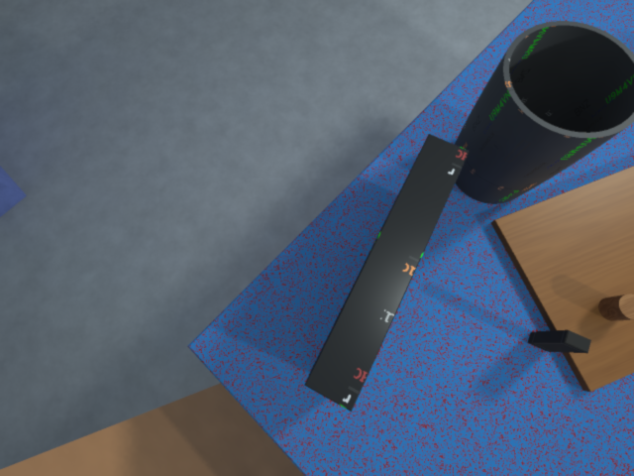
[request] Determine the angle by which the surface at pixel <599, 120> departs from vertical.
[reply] 1 deg
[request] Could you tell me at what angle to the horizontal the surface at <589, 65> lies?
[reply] 89 deg
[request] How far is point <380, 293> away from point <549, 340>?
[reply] 20 centimeters
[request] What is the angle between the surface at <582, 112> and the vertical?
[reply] 2 deg
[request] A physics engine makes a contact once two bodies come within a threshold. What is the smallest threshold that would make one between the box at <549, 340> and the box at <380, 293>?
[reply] 15 centimeters
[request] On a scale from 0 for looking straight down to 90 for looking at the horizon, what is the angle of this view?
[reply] 16 deg
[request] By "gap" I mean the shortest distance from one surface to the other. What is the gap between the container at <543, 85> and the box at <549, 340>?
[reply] 14 centimeters
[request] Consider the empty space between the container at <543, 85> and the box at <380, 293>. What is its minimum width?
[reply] 4 centimeters
